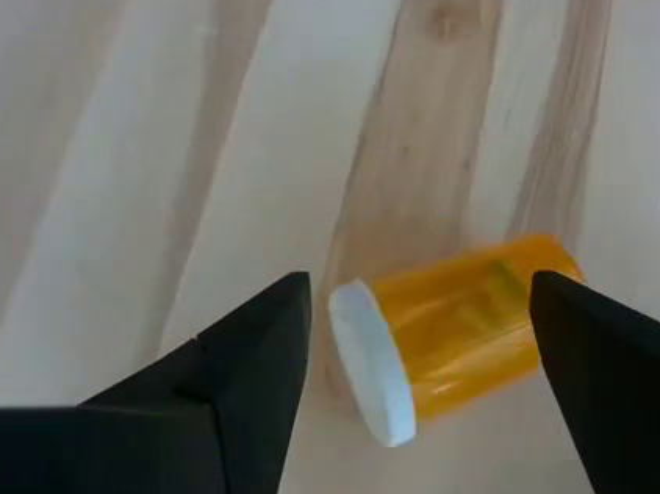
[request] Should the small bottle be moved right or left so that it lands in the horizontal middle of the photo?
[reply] left
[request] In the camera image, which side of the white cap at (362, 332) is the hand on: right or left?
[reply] right
